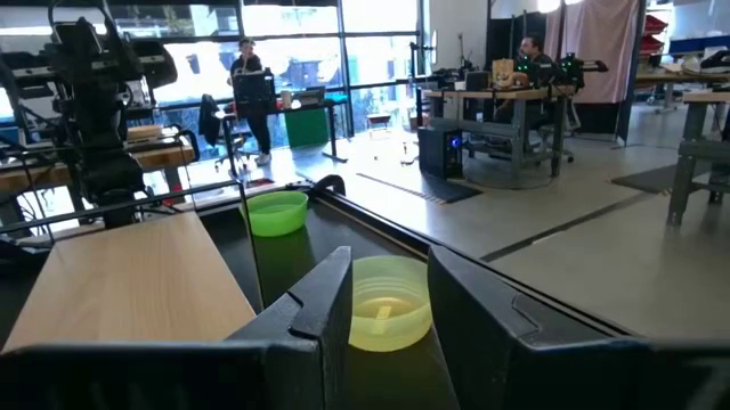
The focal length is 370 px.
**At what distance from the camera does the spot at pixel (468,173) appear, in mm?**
3269

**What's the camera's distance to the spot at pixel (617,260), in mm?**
1871

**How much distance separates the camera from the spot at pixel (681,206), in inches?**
84.0

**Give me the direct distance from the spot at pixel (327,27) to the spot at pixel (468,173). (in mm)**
2286

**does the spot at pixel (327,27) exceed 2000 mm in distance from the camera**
Yes

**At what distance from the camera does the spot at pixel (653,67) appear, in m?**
3.333

